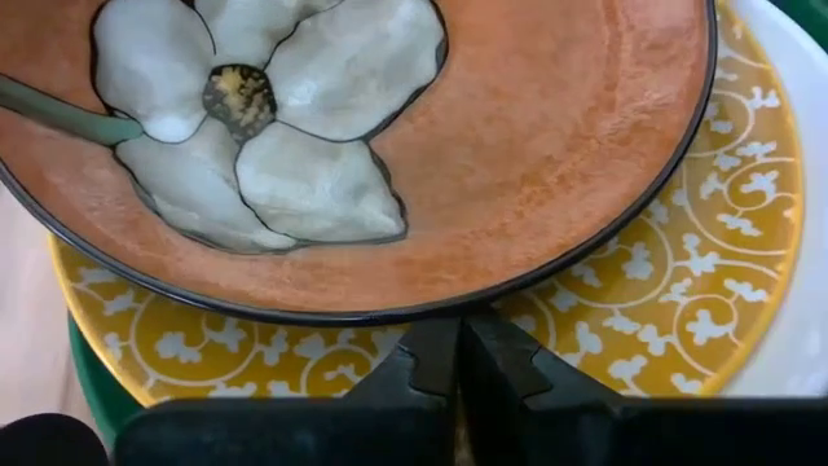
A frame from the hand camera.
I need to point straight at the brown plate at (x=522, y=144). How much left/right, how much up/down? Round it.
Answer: Correction is 2cm right and 4cm up.
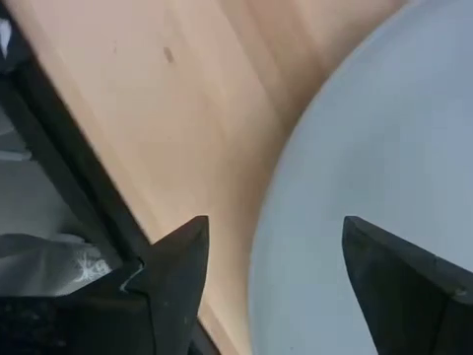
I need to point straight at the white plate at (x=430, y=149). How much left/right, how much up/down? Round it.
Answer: Correction is 6cm right and 2cm up.
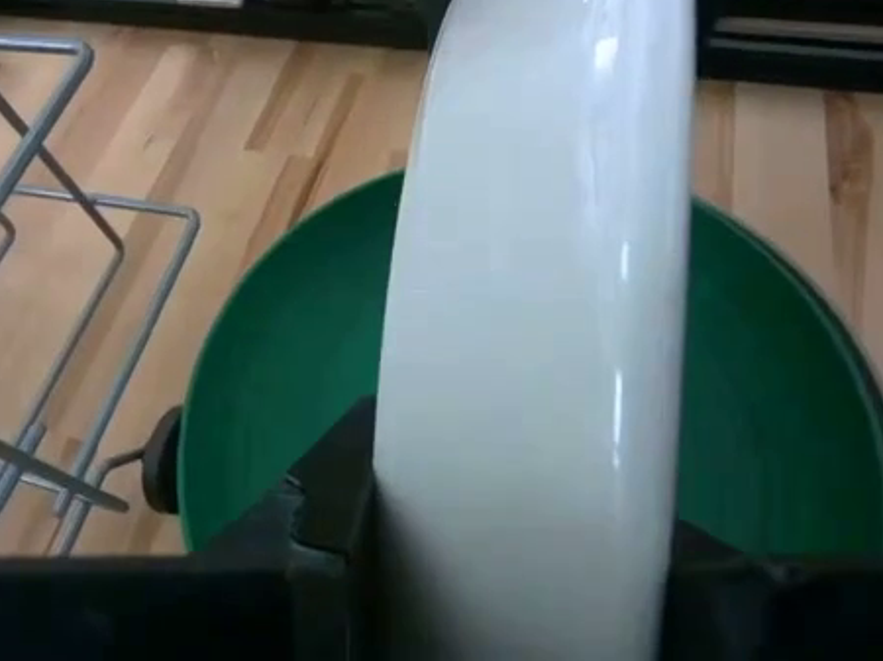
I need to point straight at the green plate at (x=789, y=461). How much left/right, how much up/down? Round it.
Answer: Correction is 14cm right and 8cm down.
